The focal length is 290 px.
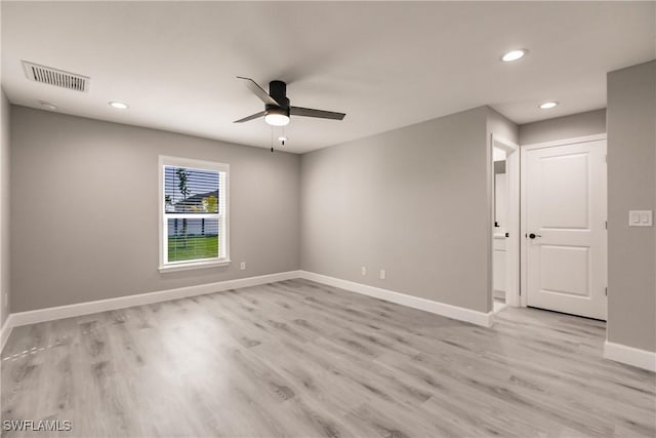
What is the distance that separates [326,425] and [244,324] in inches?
77.2

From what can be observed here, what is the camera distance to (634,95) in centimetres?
255

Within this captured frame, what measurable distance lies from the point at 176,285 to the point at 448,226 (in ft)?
13.7

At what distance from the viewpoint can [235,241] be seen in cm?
532

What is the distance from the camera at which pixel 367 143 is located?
4.90 m

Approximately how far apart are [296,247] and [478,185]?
3.78 meters

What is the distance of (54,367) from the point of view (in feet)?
8.18

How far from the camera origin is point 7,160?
10.9ft

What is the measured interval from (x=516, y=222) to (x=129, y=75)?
5029mm

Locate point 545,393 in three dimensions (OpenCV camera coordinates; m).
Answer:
(1.58, 1.26, 2.13)

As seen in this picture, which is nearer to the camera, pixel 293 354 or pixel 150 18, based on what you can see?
pixel 150 18

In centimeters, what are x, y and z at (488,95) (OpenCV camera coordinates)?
(174, -134, 320)

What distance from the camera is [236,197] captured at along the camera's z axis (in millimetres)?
5340

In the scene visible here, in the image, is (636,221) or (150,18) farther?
(636,221)

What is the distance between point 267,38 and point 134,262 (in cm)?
371

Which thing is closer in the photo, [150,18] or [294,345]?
[150,18]

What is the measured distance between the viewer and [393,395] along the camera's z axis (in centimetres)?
211

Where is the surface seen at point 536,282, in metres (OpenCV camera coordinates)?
(2.94, 0.90, 4.16)

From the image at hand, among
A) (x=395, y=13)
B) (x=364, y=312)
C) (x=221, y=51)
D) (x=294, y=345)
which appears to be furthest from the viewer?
(x=364, y=312)

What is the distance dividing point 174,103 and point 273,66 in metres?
1.55

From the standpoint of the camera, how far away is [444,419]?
1867 millimetres

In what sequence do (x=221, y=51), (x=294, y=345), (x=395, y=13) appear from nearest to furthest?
(x=395, y=13), (x=221, y=51), (x=294, y=345)

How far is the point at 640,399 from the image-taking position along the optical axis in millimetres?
2064
